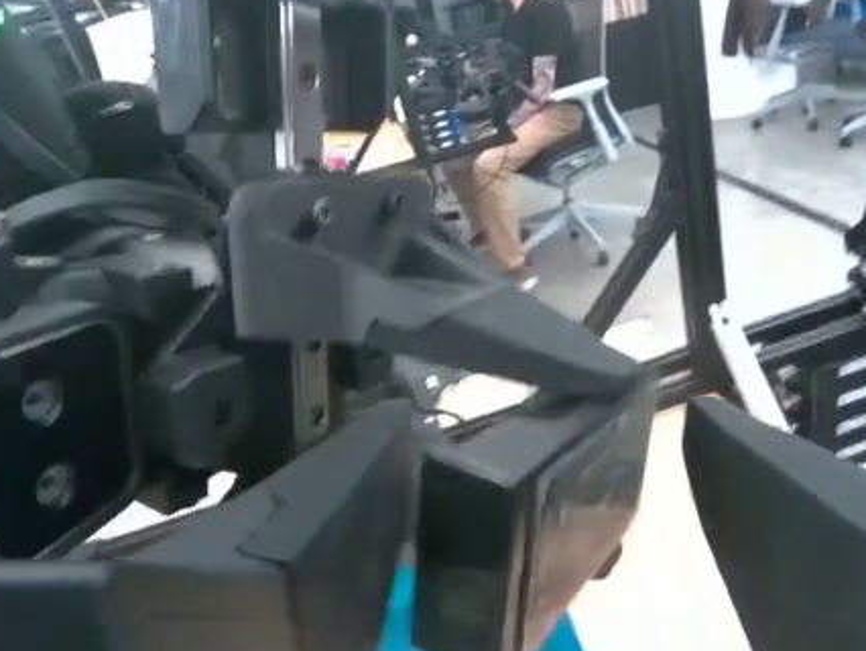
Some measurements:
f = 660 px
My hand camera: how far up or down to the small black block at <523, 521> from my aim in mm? 10 millimetres down relative to the gripper axis.
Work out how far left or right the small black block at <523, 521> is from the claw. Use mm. Probably 6 millimetres left.
